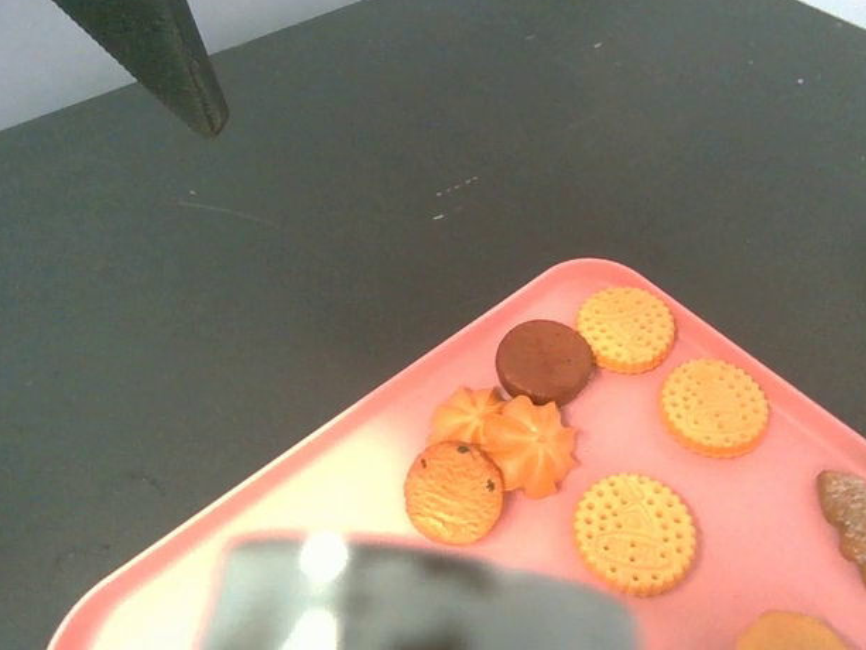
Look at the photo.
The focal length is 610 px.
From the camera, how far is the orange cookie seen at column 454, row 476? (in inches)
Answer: 9.8 inches
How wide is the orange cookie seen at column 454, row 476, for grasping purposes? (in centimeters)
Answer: 4.1 centimeters
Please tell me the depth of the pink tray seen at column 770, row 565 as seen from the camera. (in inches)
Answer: 9.4 inches
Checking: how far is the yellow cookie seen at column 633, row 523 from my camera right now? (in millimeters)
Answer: 241 millimeters
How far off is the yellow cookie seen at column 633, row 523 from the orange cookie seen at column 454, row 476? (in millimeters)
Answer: 74 millimeters
